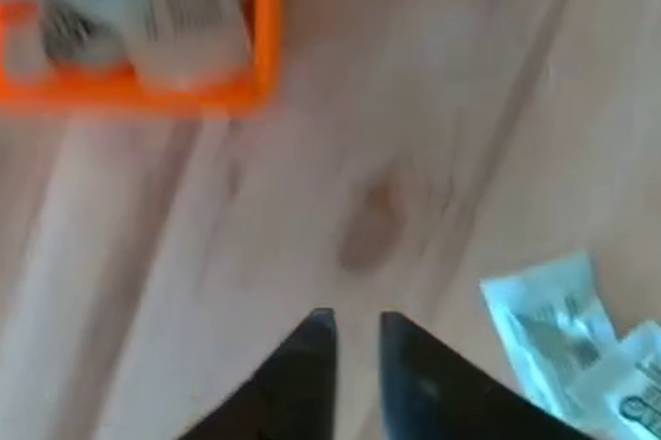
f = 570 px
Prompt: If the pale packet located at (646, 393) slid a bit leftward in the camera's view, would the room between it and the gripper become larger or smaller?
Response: Smaller

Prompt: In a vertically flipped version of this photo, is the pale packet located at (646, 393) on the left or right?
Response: Right

